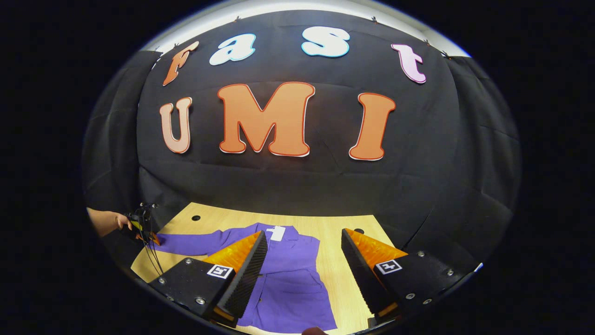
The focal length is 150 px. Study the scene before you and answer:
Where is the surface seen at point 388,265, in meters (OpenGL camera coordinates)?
(0.057, -0.066, -0.062)

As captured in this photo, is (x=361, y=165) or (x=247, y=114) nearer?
(x=247, y=114)

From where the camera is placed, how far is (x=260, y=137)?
1.709ft

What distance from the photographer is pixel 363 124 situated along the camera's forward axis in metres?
0.486

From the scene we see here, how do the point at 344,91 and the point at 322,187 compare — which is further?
the point at 322,187

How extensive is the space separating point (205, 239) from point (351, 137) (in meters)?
0.771

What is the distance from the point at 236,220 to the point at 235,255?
690mm

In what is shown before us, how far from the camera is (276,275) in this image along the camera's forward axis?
14.50 inches

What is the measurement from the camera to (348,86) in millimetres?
419

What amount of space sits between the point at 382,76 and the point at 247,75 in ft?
1.645

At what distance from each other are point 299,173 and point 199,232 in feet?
1.883

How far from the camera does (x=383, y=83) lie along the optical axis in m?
0.395

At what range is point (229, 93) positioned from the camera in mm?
434

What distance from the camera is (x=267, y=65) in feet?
1.291

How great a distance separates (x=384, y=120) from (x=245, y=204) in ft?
2.563

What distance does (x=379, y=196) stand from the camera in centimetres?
67.5

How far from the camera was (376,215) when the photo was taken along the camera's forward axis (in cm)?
75.3

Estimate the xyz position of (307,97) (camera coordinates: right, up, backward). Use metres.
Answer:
(0.034, 0.285, -0.443)

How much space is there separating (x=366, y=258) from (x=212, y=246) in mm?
624

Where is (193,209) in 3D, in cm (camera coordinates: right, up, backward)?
(-63.1, -25.4, -72.2)

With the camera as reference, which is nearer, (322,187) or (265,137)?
(265,137)
